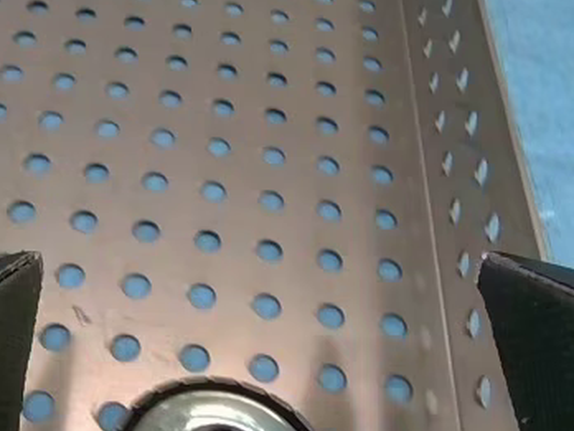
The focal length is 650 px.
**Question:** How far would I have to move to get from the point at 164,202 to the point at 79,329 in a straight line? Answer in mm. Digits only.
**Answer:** 39

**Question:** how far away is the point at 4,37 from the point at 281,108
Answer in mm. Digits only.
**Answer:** 83

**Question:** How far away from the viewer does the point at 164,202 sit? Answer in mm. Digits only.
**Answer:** 160

